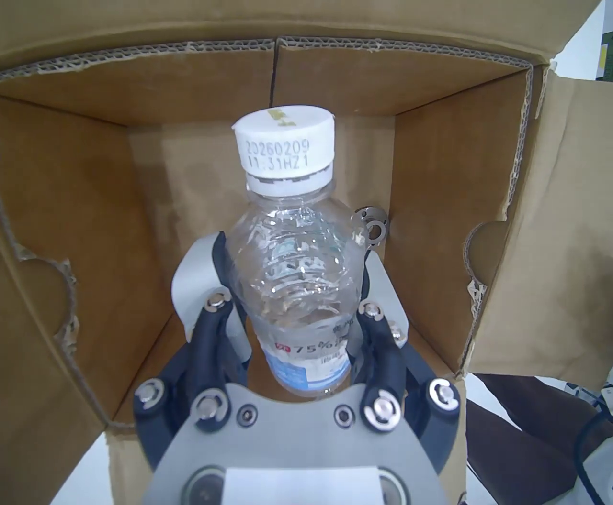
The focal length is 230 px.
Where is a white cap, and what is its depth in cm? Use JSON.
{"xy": [284, 144], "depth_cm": 7.6}
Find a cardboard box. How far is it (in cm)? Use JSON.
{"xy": [486, 155], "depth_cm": 15.5}
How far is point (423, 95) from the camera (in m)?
0.181
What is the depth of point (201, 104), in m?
0.177
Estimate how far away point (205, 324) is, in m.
0.085
